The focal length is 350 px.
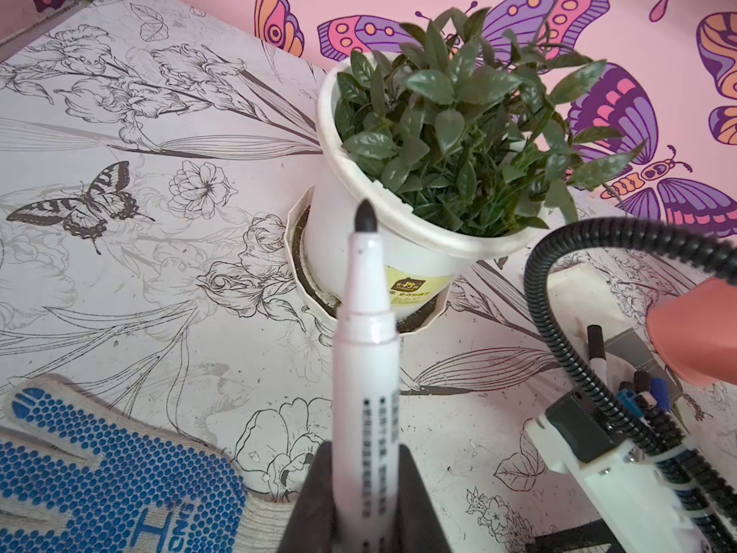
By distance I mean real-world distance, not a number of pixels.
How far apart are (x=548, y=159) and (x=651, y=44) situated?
37.0cm

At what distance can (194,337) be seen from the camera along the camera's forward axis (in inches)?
10.15

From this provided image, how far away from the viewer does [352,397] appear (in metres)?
0.066

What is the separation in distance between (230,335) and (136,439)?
81 millimetres

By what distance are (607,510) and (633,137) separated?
0.483 m

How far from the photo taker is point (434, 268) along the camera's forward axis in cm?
22.6

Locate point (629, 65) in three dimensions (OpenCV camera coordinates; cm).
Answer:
(31.6, -23.9, 42.5)

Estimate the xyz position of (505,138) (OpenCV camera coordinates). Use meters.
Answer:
(0.077, -0.074, 0.199)

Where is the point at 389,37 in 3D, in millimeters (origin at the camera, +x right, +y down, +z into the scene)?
(27, -287, 444)

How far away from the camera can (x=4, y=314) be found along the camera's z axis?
0.224 m

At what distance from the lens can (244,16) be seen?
1.486ft

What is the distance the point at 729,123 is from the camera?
456 mm

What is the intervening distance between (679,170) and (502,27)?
1.091 ft

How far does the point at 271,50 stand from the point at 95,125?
23.6 cm

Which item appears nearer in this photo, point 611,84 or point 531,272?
point 531,272

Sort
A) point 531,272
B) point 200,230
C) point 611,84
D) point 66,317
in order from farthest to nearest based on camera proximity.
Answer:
point 611,84, point 200,230, point 66,317, point 531,272

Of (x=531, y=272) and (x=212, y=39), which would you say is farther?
(x=212, y=39)

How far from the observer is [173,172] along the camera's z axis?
1.031ft

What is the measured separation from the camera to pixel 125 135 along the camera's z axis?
0.315m

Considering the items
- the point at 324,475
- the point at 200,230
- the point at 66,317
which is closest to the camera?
the point at 324,475

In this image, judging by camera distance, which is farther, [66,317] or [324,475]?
[66,317]

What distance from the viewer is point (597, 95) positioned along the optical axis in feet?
1.487

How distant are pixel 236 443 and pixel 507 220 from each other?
217 millimetres
